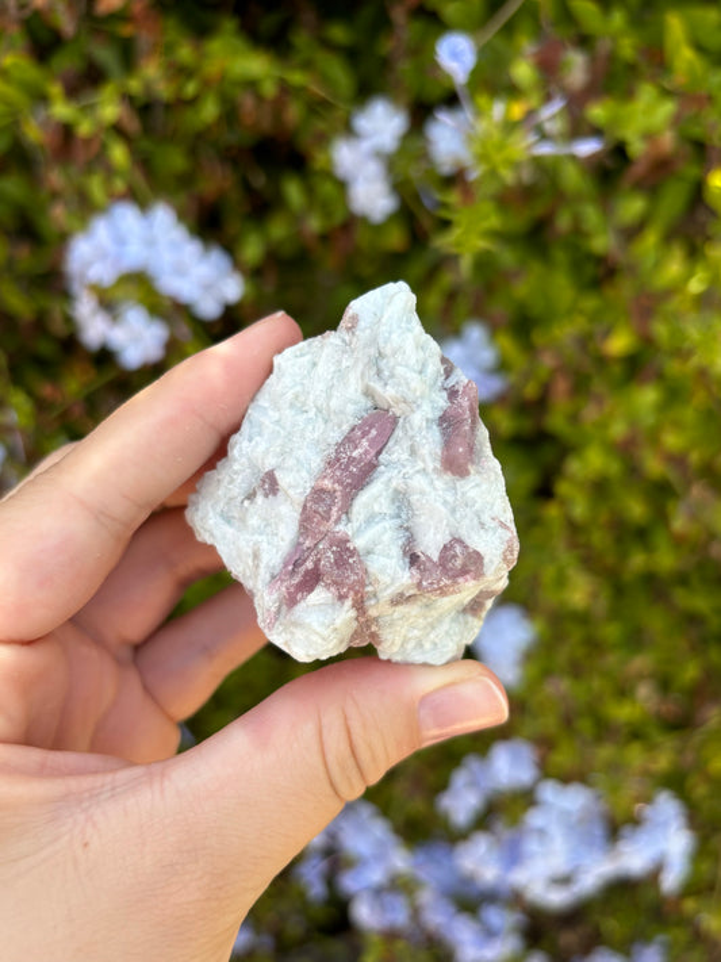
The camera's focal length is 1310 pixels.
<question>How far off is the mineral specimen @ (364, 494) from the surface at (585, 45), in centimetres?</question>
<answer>Approximately 14.2 cm.</answer>
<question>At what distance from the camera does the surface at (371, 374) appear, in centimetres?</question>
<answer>23.4 cm, roughly.</answer>
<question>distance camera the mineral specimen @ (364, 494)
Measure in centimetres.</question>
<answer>23.0 cm, roughly.</answer>
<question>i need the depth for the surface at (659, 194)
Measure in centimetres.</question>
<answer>The camera is 31.6 cm from the surface at (659, 194).</answer>
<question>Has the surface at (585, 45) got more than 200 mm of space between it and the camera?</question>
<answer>yes</answer>
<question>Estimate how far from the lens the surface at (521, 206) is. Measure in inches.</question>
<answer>The depth is 12.6 in.</answer>
